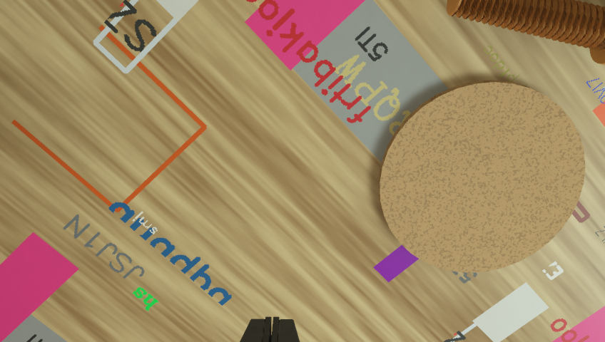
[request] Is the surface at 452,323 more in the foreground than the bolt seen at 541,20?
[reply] No.
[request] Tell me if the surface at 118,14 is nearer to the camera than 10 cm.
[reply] No.
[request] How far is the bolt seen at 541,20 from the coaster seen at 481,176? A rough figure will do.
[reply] Approximately 7 cm.
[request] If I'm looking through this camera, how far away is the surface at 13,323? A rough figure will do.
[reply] It's roughly 27 cm from the lens.
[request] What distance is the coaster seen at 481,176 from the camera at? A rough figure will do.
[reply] Depth: 24 cm.
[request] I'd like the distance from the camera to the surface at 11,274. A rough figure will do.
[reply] The camera is 26 cm from the surface at 11,274.
